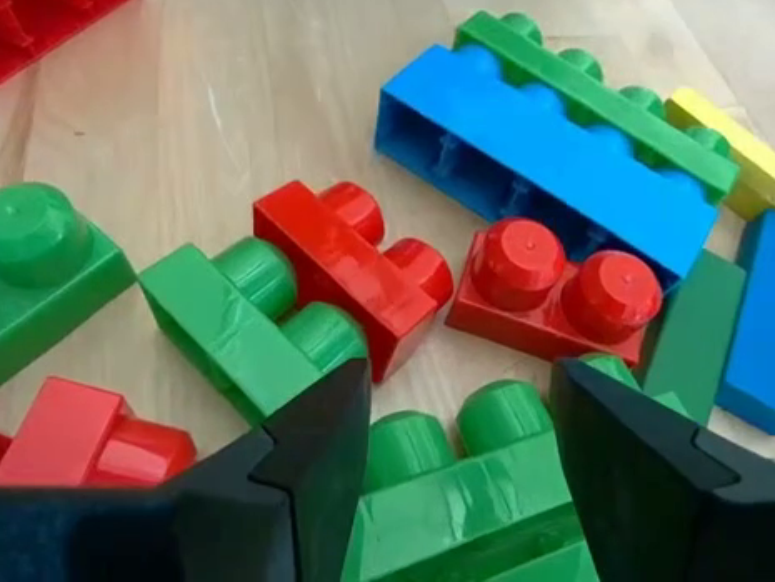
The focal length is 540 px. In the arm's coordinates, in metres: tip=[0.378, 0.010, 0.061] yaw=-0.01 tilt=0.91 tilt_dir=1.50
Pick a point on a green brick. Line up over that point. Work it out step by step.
Green brick: pixel (459, 474)
Going straight down, the gripper lands at: (438, 439)
Gap right in the picture: about 0.005 m
Gap up in the picture: about -0.010 m
Picture right, in the arm's axes = (cos(yaw), sin(yaw)) = (cos(-0.01), sin(-0.01)) = (1.000, -0.010)
Picture up, in the arm's axes = (-sin(yaw), cos(yaw)) = (0.010, 1.000)
Move = gap right * picture right + gap up * picture up = 0.005 * (1.000, -0.010) + (-0.010) * (0.010, 1.000) = (0.005, -0.010) m
Target = tip + move = (0.378, 0.010) + (0.005, -0.010) = (0.383, 0.000) m
Length of the move = sqrt(0.005^2 + (-0.010)^2) = 0.011 m
Lined up before moving (within 0.02 m)? 0.011 < 0.02, so yes
